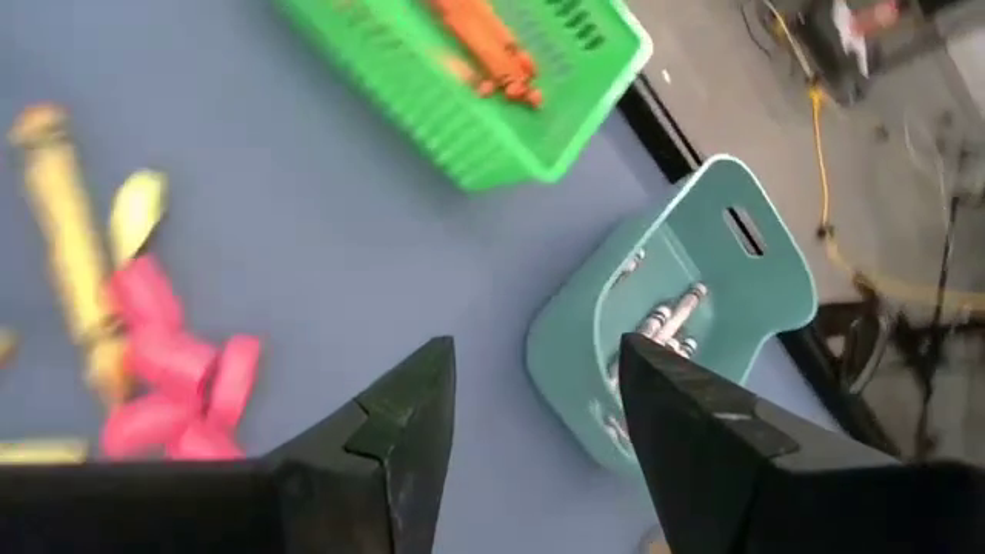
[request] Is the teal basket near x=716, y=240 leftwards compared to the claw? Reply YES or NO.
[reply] NO
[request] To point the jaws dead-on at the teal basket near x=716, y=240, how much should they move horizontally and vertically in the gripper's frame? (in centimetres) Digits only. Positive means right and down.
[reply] [11.7, 2.5]
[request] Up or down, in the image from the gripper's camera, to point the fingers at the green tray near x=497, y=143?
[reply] up
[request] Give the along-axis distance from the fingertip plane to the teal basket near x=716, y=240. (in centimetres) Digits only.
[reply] 17.8
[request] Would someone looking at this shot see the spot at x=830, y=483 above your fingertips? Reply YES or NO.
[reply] NO
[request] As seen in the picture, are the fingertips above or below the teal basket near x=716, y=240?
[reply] below
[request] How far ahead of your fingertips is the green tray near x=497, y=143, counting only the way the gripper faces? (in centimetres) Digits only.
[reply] 9.1
